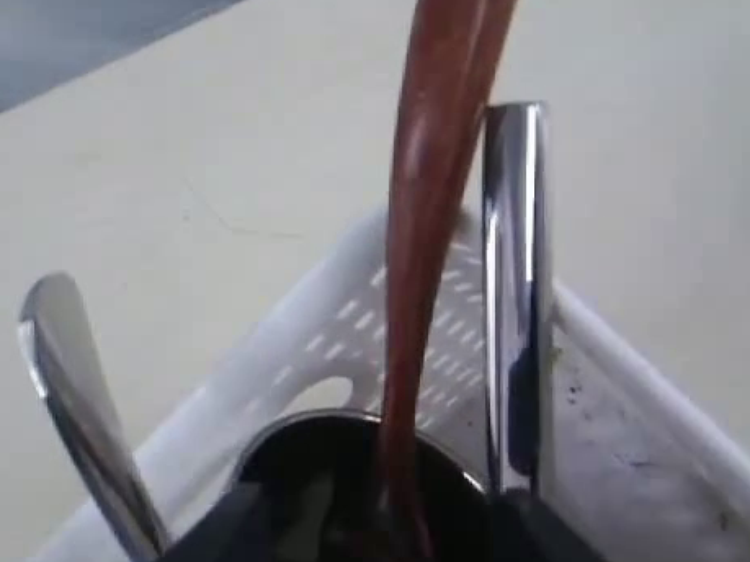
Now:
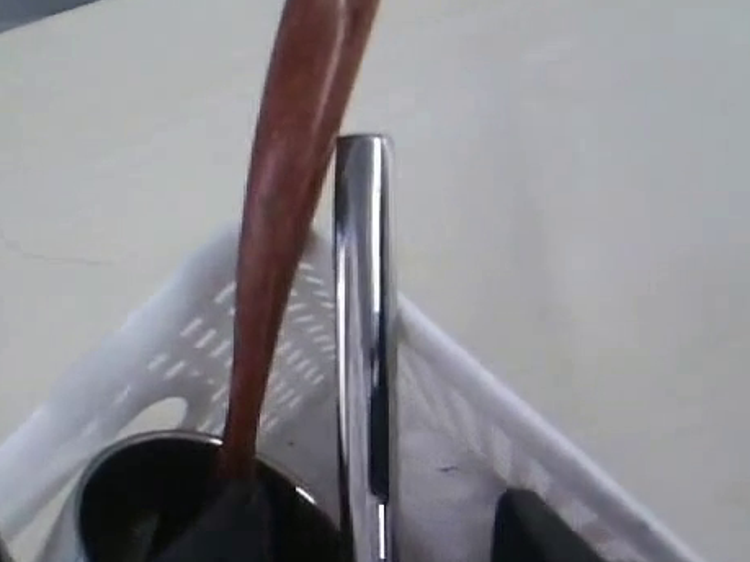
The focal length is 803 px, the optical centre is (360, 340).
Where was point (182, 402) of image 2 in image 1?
[346, 382]
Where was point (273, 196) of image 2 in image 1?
[416, 175]
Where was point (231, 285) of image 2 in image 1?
[383, 267]
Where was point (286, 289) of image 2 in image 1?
[435, 274]
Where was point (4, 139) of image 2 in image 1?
[215, 116]
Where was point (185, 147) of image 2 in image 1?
[378, 115]
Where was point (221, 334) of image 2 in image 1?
[379, 315]
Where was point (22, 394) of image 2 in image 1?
[224, 360]
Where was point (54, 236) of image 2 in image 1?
[256, 208]
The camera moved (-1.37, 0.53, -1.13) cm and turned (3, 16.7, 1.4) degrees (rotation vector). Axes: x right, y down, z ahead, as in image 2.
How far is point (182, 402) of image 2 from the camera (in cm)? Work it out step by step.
In image 1: (346, 382)
Lens distortion: small
Without the rotation = (346, 382) rotated by (-3, -16.7, -1.4) degrees = (105, 431)
Shift in x = 105 - 182 = -77 px
Pixels from centre = 105 - 360 = -255 px
Depth = (focal length * move right - pixels from centre * move ahead) / shift = (803 * (-1.37) - (-255) * (-1.13)) / (-77) = (-1100.11 - 288.15) / (-77) = -1388.26 / (-77) = 18.0 cm
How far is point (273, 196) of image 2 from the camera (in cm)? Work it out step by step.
In image 1: (416, 175)
Lens distortion: small
Without the rotation = (416, 175) rotated by (-3, -16.7, -1.4) degrees = (176, 217)
Shift in x = 176 - 273 = -97 px
Pixels from centre = 176 - 360 = -184 px
Depth = (focal length * move right - pixels from centre * move ahead) / shift = (803 * (-1.37) - (-184) * (-1.13)) / (-97) = (-1100.11 - 207.92) / (-97) = -1308.03 / (-97) = 13.5 cm
